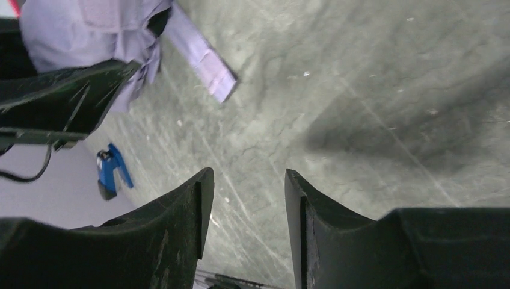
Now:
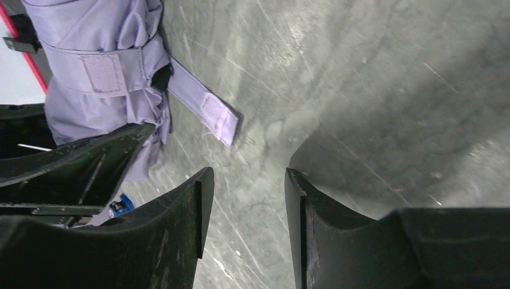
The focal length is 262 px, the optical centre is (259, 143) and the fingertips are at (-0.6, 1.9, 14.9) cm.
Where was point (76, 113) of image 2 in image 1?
[60, 40]
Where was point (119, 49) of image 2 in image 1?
out of view
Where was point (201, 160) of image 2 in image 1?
[194, 103]
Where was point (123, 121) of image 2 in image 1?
[110, 56]
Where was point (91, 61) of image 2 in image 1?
out of view
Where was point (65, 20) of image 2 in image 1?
out of view
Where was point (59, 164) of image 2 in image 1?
[43, 93]
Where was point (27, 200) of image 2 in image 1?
[11, 125]
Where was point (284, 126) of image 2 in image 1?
[284, 63]
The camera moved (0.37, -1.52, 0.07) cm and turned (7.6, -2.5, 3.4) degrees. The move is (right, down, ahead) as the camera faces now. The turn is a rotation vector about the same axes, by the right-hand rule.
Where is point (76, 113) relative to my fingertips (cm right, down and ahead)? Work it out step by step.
Same point in image 1: (60, 40)
Lens distortion: small
With the camera's turn undone = (60, 40) rotated by (-7.6, 2.5, -3.4) degrees = (80, 91)
Parallax in y = 91 - 113 = -22 px
Pixels from centre = 91 - 143 = -52 px
Depth = (focal length × move down - pixels from centre × move ahead) / parallax = (262 × (-1.52) - (-52) × 0.07) / (-22) = (-398.24 - (-3.64)) / (-22) = -394.6 / (-22) = 17.9 cm
Right of the camera ≈ -12.7 cm
Down from the camera ≈ -2.1 cm
From the fingertips = (right, down, depth) - fingertips = (-12.7, -2.1, 17.9) - (-0.6, 1.9, 14.9) = (-12.1, -4.0, 3.0) cm
Between the fingers? no
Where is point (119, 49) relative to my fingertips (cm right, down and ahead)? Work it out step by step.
Same point in image 1: out of view, so can't triangulate
Depth ≈ 14.8 cm
Right of the camera = (x - centre x) × depth / focal length = (119 - 259) × 14.8 / 262 = -7.9 cm
Down from the camera = (y - centre y) × depth / focal length = (49 - 143) × 14.8 / 262 = -5.3 cm
From the fingertips = (right, down, depth) - fingertips = (-7.9, -5.3, 14.8) - (-0.6, 1.9, 14.9) = (-7.3, -7.2, -0.1) cm
Between the fingers? no
